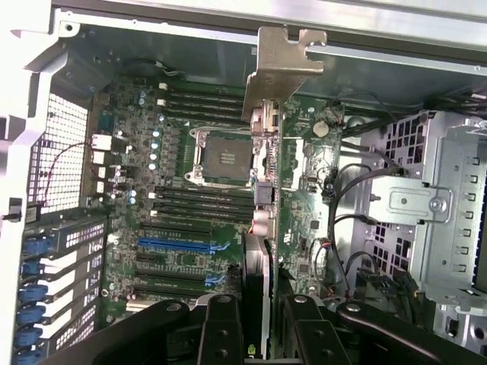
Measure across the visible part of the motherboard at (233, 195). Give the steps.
Real size ≈ 29.9 cm
Edges: (93, 202), (332, 191)
Size in the image = √((332 - 93)² + (202 - 191)²) = 239 px
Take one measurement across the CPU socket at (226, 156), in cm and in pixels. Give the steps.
Real size ≈ 7.5 cm
Edges: (223, 188), (229, 129)
Size in the image = √((229 - 223)² + (188 - 129)²) = 59 px
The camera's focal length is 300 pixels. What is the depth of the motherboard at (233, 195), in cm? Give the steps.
Distance = focal length × real size / size in the image = 300 × 29.9 / 239 = 37.5 cm
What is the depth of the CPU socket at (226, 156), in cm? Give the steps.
Distance = focal length × real size / size in the image = 300 × 7.5 / 59 = 38.1 cm
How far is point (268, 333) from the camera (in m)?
0.122
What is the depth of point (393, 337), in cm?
8.6
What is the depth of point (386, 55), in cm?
23.6
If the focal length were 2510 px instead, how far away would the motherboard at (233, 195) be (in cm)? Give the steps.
Distance = focal length × real size / size in the image = 2510 × 29.9 / 239 = 314.0 cm
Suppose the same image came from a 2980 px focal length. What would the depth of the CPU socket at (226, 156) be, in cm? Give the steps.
Distance = focal length × real size / size in the image = 2980 × 7.5 / 59 = 378.8 cm
